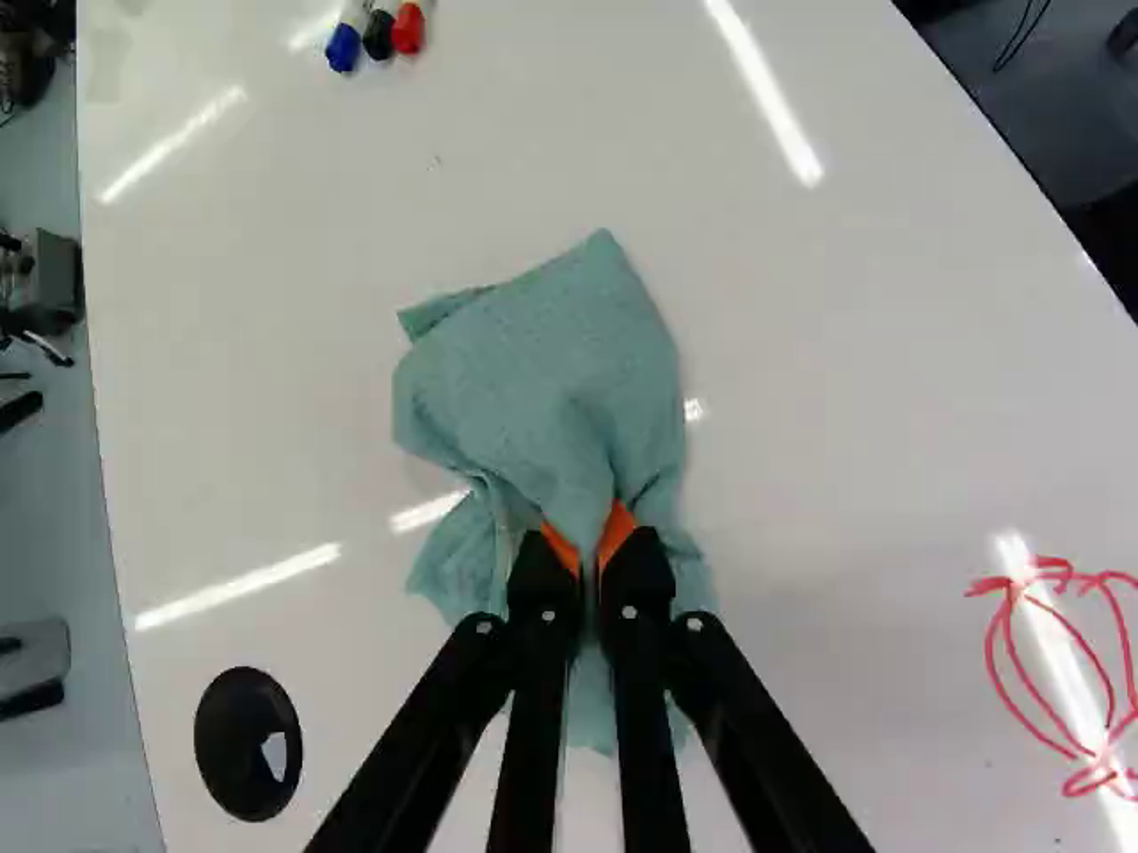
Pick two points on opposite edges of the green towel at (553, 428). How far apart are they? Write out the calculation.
Real size ≈ 14.3 cm
Opposite edges: (398, 443), (681, 417)
Apparent size = √((681 - 398)² + (443 - 417)²) = 284 px
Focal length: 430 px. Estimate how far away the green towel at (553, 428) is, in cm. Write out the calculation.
Distance = focal length × real size / apparent size = 430 × 14.3 / 284 = 21.7 cm
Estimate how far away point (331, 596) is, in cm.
25.3
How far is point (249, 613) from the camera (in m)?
0.27
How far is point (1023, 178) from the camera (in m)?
0.19
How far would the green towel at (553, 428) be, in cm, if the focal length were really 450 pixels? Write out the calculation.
Distance = focal length × real size / apparent size = 450 × 14.3 / 284 = 22.7 cm
